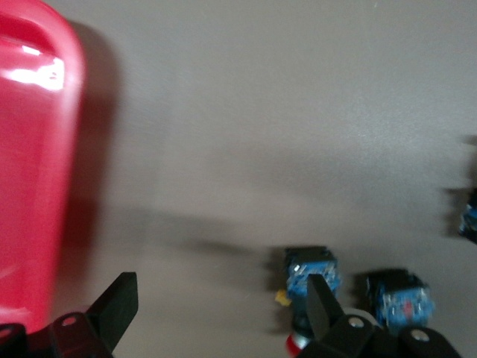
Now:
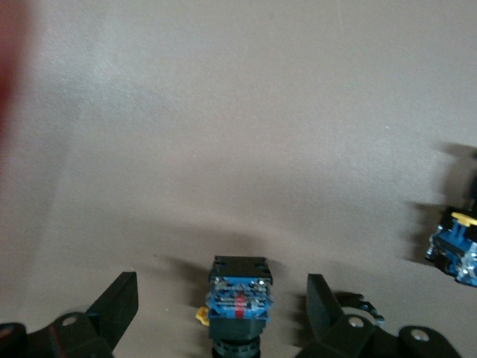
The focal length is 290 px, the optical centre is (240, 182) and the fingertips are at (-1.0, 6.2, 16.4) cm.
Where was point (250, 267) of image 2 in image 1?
[317, 255]
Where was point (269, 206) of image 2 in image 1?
[324, 203]
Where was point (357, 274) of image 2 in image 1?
[402, 252]
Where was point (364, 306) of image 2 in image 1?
[409, 279]
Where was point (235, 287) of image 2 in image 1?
[310, 272]
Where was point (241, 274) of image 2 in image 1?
[313, 261]
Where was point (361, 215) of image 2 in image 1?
[400, 203]
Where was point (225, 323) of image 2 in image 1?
[303, 302]
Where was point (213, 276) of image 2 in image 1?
[291, 265]
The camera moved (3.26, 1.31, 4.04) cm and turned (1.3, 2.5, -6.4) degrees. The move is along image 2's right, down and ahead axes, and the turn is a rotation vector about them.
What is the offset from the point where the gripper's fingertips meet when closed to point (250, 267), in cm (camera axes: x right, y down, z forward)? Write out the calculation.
Match in image 1: (317, 255)
Lens distortion: small
With the camera's turn undone = (317, 255) rotated by (-1.3, -2.5, 6.4) degrees = (295, 269)
Disparity in x = 295 - 250 = 45 px
Pixels from centre = 295 - 240 = 55 px
Depth = (focal length * move right - pixels from centre * move ahead) / disparity = (290 * 3.26 - 55 * 4.04) / 45 = (945.4 - 222.2) / 45 = 723.2 / 45 = 16.1 cm
Right of the camera = (x - centre x) * depth / focal length = (250 - 240) * 16.1 / 290 = 0.6 cm
Down from the camera = (y - centre y) * depth / focal length = (267 - 182) * 16.1 / 290 = 4.7 cm
From the fingertips = (right, down, depth) - fingertips = (0.6, 4.7, 16.1) - (-1.0, 6.2, 16.4) = (1.6, -1.5, -0.3) cm
Is that point where the fingertips would close? maybe
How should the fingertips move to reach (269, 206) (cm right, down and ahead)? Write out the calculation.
Match in image 1: (324, 203)
Lens distortion: small
With the camera's turn undone = (324, 203) rotated by (-1.3, -2.5, 6.4) degrees = (307, 218)
Disparity in x = 307 - 269 = 38 px
Pixels from centre = 307 - 240 = 67 px
Depth = (focal length * move right - pixels from centre * move ahead) / disparity = (290 * 3.26 - 67 * 4.04) / 38 = (945.4 - 270.68) / 38 = 674.72 / 38 = 17.8 cm
Right of the camera = (x - centre x) * depth / focal length = (269 - 240) * 17.8 / 290 = 1.8 cm
Down from the camera = (y - centre y) * depth / focal length = (206 - 182) * 17.8 / 290 = 1.5 cm
From the fingertips = (right, down, depth) - fingertips = (1.8, 1.5, 17.8) - (-1.0, 6.2, 16.4) = (2.8, -4.7, 1.4) cm
Is that point where the fingertips would close? no
